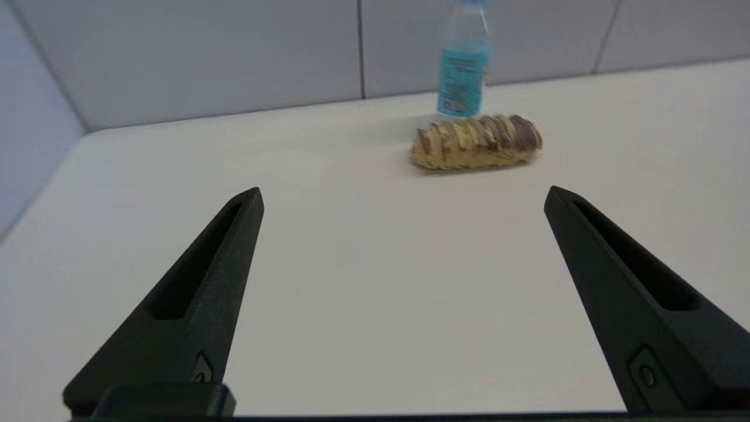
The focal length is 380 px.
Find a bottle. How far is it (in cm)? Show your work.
Location: (464, 56)
Opposite edges: (441, 58), (488, 62)
Size in pixels = sqrt((488 - 441)^2 + (62 - 58)^2) = 47 px
True size: about 5.6 cm
Distance = focal length * true size / size in pixels = 380 * 5.6 / 47 = 45.3 cm
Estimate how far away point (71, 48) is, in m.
0.461
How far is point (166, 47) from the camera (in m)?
0.482
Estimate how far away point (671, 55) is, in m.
0.656
